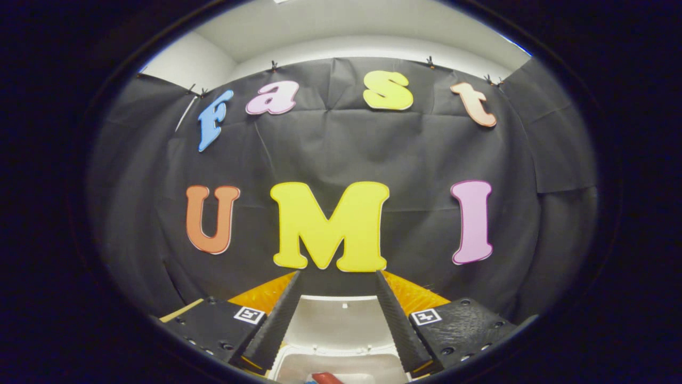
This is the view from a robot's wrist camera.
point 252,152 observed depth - 52.5 cm
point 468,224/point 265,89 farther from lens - point 265,89
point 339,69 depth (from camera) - 53.6 cm
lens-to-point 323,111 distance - 52.8 cm
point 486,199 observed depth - 41.2 cm
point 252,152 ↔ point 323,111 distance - 30.2 cm
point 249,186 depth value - 51.0 cm
